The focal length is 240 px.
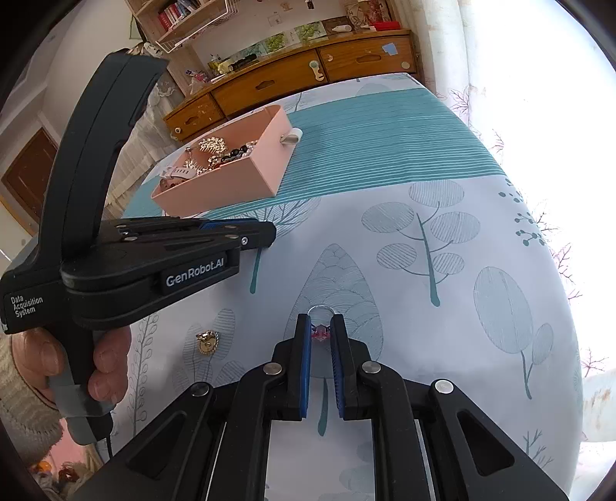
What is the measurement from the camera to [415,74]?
596 millimetres

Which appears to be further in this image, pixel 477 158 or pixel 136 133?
pixel 136 133

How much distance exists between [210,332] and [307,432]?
0.094m

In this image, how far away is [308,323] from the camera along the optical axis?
11.1 centimetres

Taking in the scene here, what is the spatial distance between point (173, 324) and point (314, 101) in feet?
1.219

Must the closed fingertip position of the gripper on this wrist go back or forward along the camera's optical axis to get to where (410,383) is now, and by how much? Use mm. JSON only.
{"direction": "back", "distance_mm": 55}

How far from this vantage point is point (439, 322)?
0.112 meters

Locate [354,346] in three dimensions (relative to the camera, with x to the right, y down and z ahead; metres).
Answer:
(0.015, 0.034, 0.096)

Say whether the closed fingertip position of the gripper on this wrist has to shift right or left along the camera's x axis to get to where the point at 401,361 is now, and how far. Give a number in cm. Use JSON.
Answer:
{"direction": "right", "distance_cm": 4.1}

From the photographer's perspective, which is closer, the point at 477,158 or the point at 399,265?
the point at 399,265

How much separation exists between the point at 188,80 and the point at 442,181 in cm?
152.6

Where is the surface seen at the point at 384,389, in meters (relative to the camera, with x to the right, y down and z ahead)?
(0.021, 0.039, 0.066)

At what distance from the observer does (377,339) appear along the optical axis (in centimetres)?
12.0

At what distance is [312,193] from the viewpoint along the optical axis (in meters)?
0.196

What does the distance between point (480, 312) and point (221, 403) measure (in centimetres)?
12.8

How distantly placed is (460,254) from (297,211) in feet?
0.412

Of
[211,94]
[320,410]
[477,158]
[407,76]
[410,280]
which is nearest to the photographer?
[320,410]

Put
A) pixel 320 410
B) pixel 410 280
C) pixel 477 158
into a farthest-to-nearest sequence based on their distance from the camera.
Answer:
pixel 477 158, pixel 410 280, pixel 320 410

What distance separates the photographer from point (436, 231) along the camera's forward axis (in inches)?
5.50

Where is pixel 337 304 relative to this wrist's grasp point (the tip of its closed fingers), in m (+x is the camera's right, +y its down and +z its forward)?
(0.010, -0.014, 0.008)

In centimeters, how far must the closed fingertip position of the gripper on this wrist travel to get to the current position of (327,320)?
0.9

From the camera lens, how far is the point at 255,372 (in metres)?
0.076

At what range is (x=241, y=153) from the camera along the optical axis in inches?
10.01

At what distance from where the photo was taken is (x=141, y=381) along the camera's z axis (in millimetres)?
150

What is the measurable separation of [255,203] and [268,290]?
0.098 meters

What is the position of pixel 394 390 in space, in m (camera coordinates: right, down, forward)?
(0.024, 0.039, 0.066)
